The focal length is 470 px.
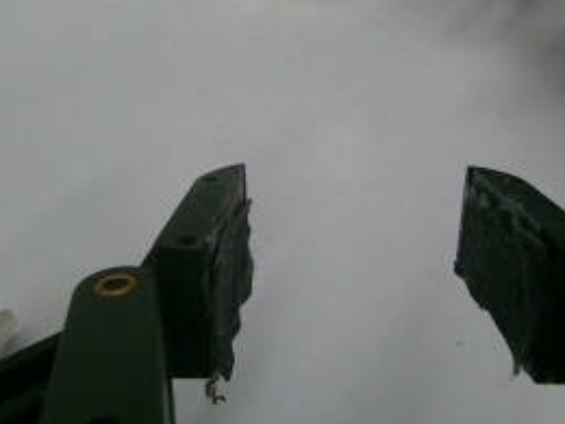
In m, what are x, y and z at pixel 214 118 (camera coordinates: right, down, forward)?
(-0.028, -0.038, 0.193)

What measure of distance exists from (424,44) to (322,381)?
0.19 metres

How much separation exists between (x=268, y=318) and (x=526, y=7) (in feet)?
0.93

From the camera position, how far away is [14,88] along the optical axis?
0.18 meters

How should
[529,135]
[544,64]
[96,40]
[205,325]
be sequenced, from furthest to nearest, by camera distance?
[544,64] > [529,135] > [96,40] > [205,325]

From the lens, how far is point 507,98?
0.822 feet

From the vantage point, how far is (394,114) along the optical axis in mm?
222

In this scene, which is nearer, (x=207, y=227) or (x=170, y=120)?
(x=207, y=227)

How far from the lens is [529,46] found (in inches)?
11.11

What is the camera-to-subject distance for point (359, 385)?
6.15 inches

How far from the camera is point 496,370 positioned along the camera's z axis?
17.2 centimetres

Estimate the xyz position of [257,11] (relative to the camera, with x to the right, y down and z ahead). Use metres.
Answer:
(-0.012, -0.099, 0.230)

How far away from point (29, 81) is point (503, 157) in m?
0.21

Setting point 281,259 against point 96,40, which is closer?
point 281,259

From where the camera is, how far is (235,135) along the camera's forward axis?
19.1cm

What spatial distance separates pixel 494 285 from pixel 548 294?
1.8 centimetres

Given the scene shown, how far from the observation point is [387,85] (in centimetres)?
23.0

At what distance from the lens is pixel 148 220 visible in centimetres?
16.5

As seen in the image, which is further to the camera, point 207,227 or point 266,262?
point 266,262

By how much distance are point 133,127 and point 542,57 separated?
0.811 ft

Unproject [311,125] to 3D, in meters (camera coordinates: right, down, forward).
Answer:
(0.013, -0.038, 0.204)

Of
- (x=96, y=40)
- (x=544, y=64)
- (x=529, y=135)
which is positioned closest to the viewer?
(x=96, y=40)

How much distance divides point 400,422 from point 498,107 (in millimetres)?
173
